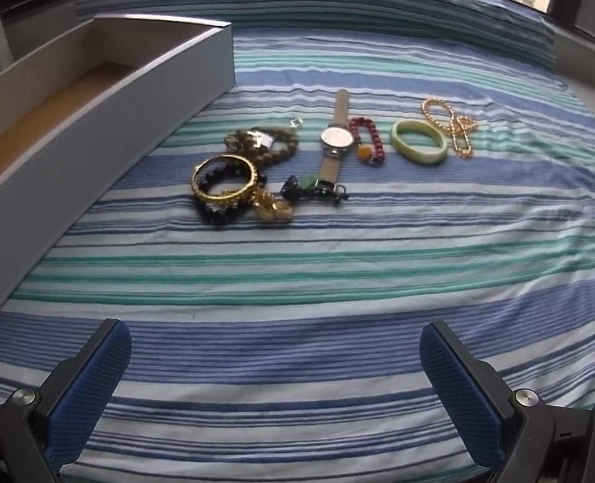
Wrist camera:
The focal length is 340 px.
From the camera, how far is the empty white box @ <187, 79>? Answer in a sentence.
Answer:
That's 32.0cm.
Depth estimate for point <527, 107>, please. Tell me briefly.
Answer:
49.1cm.
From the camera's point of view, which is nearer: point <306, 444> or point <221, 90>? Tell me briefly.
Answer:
Going with point <306, 444>.
